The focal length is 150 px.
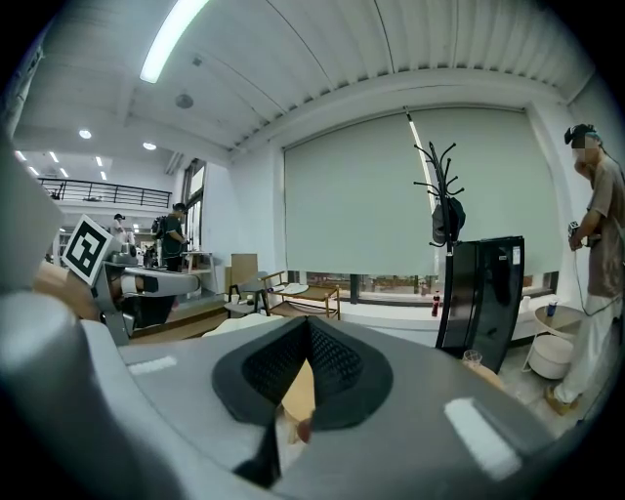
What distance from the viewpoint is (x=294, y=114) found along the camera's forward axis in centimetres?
147.9

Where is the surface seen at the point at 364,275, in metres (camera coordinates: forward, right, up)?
(1.530, 0.597, -0.353)

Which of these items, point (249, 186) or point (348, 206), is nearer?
point (348, 206)

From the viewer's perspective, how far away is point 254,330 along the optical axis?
76 millimetres

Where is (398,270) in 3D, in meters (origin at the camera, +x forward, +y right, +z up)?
(1.253, 0.836, -0.259)

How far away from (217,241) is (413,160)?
3.130m

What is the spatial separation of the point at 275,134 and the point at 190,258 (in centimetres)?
217.3

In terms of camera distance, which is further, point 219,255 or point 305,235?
point 219,255

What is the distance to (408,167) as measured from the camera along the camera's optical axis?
3.845ft

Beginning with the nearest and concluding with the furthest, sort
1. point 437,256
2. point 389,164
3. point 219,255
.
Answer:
1. point 437,256
2. point 389,164
3. point 219,255

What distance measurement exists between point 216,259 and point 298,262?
1.767 m

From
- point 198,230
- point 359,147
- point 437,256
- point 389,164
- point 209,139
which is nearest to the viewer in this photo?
point 437,256

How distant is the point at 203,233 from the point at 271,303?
2.331m

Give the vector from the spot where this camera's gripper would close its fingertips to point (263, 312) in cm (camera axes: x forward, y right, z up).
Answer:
(133.5, -48.5, -67.2)

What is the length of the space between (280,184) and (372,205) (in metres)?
1.197

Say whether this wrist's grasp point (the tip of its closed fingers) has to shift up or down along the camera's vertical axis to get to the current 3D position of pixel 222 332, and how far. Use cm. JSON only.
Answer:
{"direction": "down", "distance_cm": 68.7}

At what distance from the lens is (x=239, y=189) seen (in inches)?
83.54

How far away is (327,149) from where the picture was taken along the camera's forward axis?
1.584 metres

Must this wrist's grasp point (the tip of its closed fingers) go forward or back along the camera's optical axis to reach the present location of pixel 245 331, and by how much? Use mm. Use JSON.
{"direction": "back", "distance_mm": 32}

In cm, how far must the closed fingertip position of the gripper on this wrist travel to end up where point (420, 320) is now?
139.7

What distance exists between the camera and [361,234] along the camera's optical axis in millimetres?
1426

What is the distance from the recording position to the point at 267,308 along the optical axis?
4.441ft

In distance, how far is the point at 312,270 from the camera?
1704 mm

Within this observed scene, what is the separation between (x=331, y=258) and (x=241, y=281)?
1377 millimetres

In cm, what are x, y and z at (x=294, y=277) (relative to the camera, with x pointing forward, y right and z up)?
(200.0, -21.2, -47.5)

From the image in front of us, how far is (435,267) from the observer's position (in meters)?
1.086

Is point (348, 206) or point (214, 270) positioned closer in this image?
point (348, 206)
